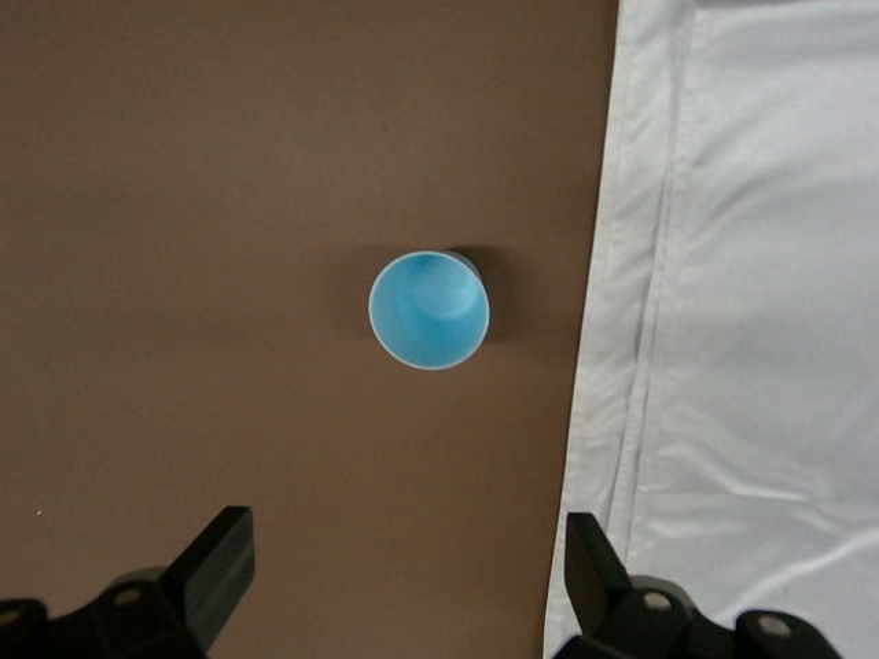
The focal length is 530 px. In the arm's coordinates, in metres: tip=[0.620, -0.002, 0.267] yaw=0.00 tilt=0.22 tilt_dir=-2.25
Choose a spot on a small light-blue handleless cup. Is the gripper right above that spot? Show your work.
Small light-blue handleless cup: pixel (429, 298)
Going straight down, the gripper lands at: (466, 360)
Gap right in the image ≈ -0.036 m
Gap up in the image ≈ 0.025 m
Image right, in the arm's axes = (cos(yaw), sin(yaw)) = (cos(0.00), sin(0.00)) = (1.000, 0.000)
Image up, in the arm's axes = (-sin(yaw), cos(yaw)) = (0.000, 1.000)
Move = gap right × image right + gap up × image up = -0.036 × (1.000, 0.000) + 0.025 × (0.000, 1.000) = (-0.036, 0.025) m
Target = tip + move = (0.620, -0.002) + (-0.036, 0.025) = (0.584, 0.023) m
Length of the move = √((-0.036)² + 0.025²) = 0.044 m
Lined up (within 0.02 m)? 0.044 ≥ 0.02, so no
